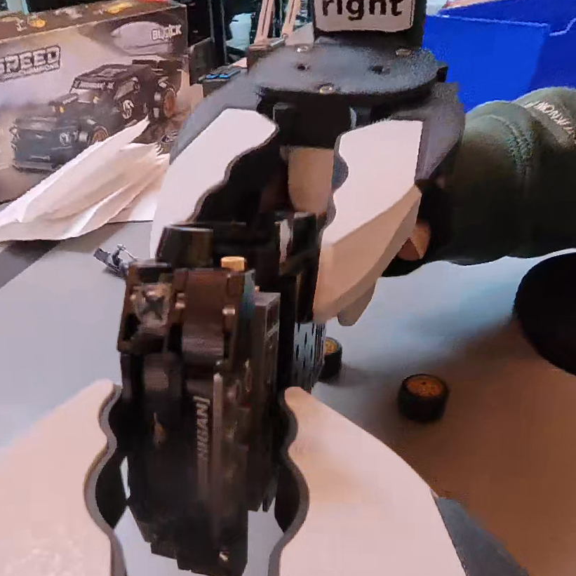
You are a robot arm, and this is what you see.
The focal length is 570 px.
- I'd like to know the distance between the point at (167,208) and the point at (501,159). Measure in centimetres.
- 19.7 centimetres
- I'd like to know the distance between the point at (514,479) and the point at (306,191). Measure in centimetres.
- 15.7 centimetres
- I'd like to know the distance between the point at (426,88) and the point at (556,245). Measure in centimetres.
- 16.4 centimetres
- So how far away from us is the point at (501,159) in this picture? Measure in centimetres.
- 32.6 centimetres
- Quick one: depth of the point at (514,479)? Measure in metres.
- 0.260 metres
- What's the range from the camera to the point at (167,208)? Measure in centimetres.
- 19.2 centimetres
